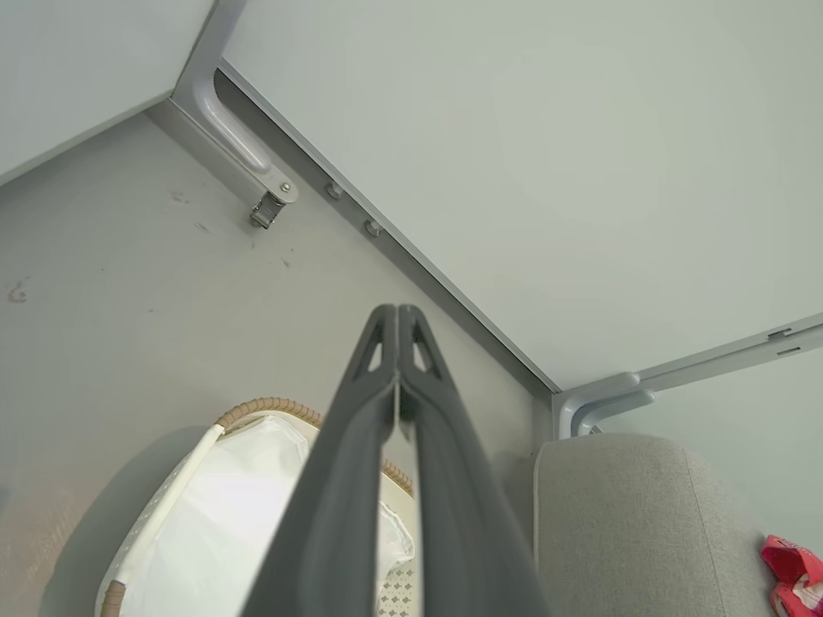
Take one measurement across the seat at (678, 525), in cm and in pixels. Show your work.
Actual span ≈ 28.0 cm
Opposite edges: (535, 525), (756, 525)
Span in the image = 756 - 535 = 221 px
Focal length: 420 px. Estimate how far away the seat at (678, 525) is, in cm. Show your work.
Depth = focal length × actual span / span in the image = 420 × 28.0 / 221 = 53.2 cm
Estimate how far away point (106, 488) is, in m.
0.382
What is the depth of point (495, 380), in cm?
90.2
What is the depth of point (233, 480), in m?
0.399
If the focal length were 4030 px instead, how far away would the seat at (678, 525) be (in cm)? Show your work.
Depth = focal length × actual span / span in the image = 4030 × 28.0 / 221 = 510.6 cm
